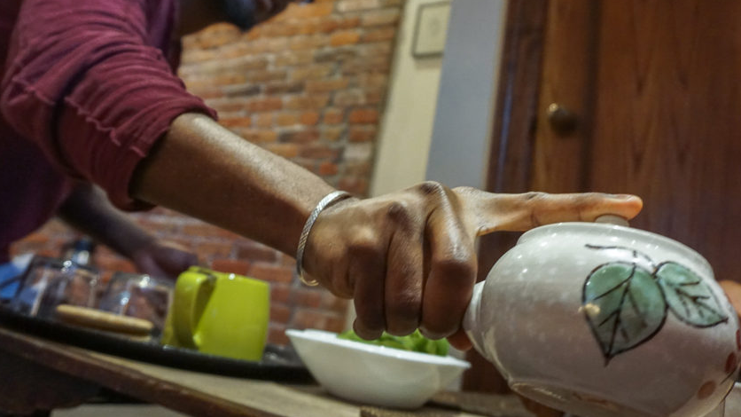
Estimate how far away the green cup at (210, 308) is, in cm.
71.5
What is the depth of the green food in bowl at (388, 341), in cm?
70.8
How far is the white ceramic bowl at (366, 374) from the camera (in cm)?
59.4
